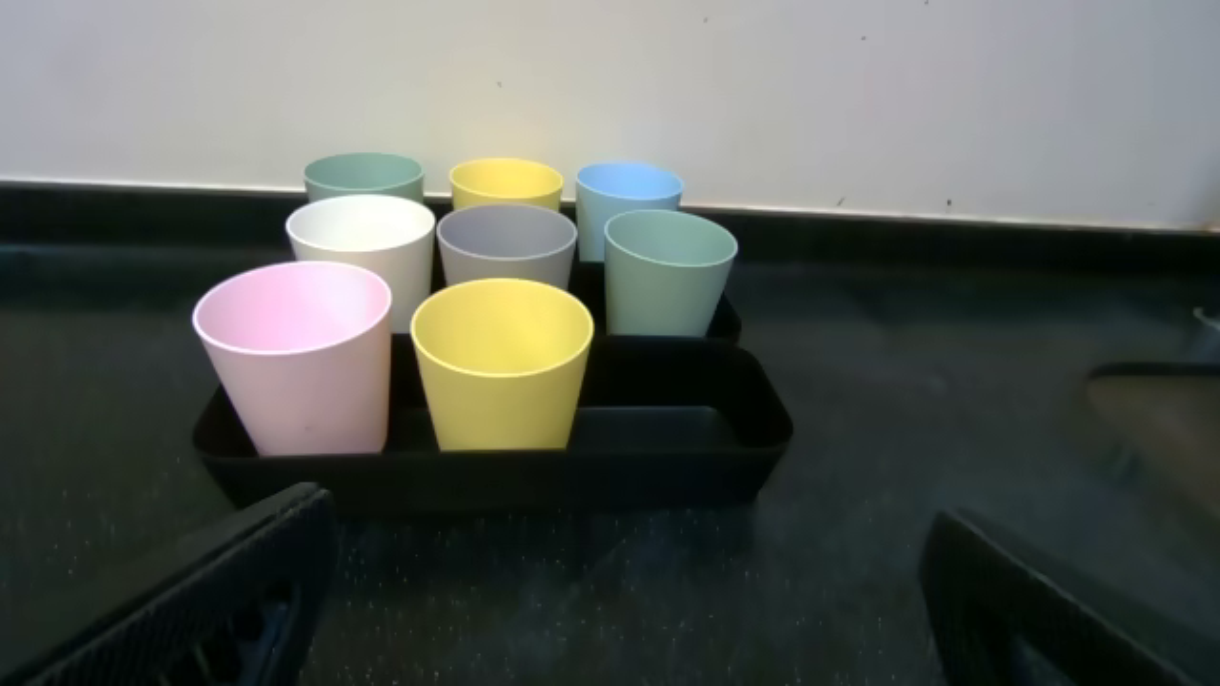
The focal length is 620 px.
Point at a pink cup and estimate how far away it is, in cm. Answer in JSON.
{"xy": [298, 357], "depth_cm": 23.3}
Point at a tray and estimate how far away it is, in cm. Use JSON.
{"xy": [649, 454], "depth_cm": 27.4}
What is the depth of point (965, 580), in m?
0.085
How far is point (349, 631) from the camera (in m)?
0.235
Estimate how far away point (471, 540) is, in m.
0.276
